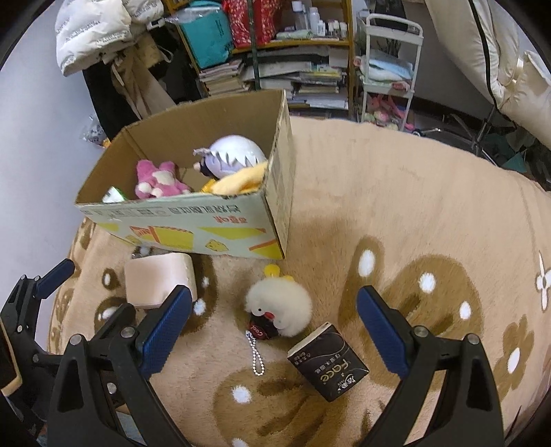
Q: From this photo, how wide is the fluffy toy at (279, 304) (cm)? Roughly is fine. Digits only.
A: 6
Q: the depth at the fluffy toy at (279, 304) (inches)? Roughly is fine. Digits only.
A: 7
